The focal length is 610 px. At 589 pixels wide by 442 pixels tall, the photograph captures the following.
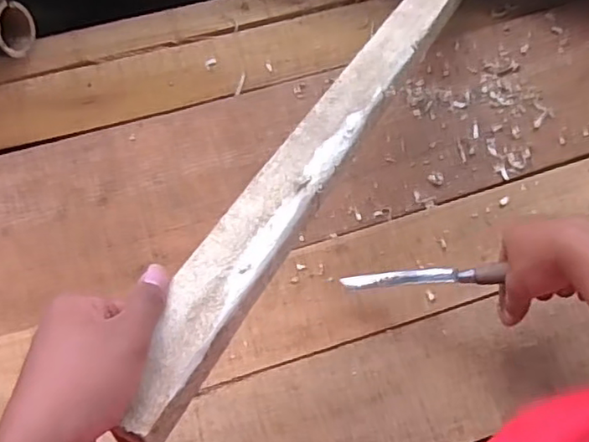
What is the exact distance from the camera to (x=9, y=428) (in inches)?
11.74

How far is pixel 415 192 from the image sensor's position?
26.62 inches

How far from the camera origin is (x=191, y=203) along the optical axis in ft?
2.181

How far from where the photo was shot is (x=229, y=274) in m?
0.402

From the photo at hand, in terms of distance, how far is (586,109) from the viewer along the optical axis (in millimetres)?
711

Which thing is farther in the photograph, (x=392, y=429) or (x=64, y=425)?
(x=392, y=429)

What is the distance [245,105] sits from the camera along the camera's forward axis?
27.67 inches

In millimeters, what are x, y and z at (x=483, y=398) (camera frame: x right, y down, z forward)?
(178, 166, 583)

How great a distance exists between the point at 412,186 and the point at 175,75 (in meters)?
0.315

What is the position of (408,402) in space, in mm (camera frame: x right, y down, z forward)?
(106, 169, 580)

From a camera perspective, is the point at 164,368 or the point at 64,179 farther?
the point at 64,179

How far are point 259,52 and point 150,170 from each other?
20.9 cm

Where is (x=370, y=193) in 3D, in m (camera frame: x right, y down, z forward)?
(0.083, -0.030, 0.674)

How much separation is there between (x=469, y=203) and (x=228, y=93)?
12.04 inches

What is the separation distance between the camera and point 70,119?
0.701 m

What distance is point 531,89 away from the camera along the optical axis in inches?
28.31

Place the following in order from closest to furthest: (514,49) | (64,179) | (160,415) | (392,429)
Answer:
(160,415)
(392,429)
(64,179)
(514,49)

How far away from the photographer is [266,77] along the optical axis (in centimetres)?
74.3

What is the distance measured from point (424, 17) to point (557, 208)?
0.251 meters

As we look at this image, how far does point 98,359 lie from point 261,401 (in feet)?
0.901

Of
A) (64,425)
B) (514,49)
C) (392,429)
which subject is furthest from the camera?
(514,49)

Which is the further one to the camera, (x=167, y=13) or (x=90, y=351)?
(x=167, y=13)

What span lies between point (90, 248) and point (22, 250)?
2.70 inches
